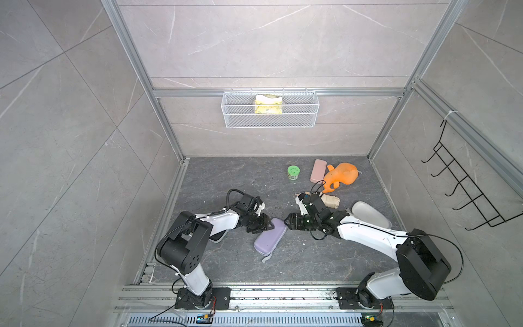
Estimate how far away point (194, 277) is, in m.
0.559
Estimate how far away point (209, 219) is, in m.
0.540
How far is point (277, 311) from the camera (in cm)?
72.9
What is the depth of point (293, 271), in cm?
81.7
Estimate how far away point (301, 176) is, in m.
1.142
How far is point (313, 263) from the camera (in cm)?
83.9
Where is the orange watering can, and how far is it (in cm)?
(347, 173), 105.6 cm
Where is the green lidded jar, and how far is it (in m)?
(293, 171), 1.102 m
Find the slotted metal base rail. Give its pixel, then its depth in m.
(238, 307), 0.743 m
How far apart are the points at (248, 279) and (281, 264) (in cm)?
14.7
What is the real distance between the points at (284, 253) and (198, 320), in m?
0.403
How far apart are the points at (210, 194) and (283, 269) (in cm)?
53.0
